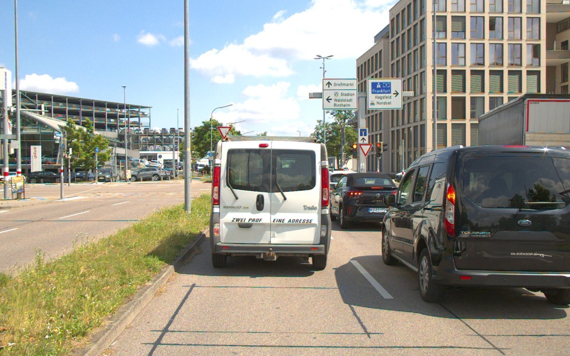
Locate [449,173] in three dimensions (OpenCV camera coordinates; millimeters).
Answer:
(1885, -47, 6202)

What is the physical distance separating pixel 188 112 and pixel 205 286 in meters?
9.55

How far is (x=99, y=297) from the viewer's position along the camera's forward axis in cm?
508

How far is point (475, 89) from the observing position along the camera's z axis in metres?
75.0

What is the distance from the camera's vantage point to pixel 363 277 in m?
7.99

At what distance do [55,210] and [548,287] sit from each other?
19.2m

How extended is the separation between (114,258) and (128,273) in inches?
61.8

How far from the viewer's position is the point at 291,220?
8.00m

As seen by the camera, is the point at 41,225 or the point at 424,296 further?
the point at 41,225

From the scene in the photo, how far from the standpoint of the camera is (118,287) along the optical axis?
614 cm

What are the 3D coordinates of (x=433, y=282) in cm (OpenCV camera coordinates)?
(178, 119, 648)

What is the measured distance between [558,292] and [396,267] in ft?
8.94

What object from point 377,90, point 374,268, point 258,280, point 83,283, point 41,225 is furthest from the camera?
point 377,90

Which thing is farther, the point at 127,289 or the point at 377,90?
the point at 377,90

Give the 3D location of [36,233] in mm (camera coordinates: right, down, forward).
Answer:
(-6243, 1338, 13443)

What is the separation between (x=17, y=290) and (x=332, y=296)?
3.65 meters

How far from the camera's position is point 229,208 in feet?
26.4

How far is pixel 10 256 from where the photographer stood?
9679 mm

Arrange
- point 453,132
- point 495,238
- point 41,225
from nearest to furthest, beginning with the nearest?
point 495,238, point 41,225, point 453,132

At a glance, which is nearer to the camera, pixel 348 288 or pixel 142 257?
pixel 348 288

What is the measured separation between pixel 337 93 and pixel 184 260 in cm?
2403

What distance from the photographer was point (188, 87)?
16.0 meters

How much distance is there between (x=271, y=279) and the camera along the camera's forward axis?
7.82m
